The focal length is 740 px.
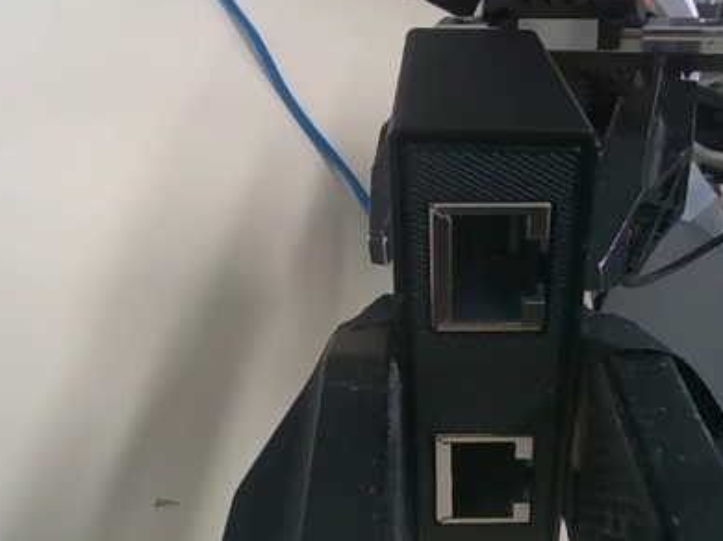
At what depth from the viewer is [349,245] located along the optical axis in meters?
0.313

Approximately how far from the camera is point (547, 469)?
83 mm

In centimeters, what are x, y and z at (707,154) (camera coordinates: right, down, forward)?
(12.9, -4.3, 26.3)

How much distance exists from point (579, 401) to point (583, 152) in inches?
1.09

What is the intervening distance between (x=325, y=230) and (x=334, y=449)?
0.818 ft

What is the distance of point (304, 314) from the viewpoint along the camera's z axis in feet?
0.897

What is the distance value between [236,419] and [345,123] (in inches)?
7.95

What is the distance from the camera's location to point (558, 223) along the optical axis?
7.6 centimetres

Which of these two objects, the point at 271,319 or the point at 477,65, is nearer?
the point at 477,65

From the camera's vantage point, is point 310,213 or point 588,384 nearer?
point 588,384

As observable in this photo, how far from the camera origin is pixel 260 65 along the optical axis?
0.392m

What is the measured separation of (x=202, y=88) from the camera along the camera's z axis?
353 mm

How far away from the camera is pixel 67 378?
21.5 cm

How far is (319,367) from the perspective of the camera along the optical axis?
0.258 feet

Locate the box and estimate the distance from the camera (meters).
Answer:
(490, 280), 0.079 meters

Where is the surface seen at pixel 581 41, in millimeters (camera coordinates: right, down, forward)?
(49, -51, 159)

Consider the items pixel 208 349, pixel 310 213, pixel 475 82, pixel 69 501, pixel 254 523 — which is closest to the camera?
pixel 254 523

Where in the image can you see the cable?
(271, 65)
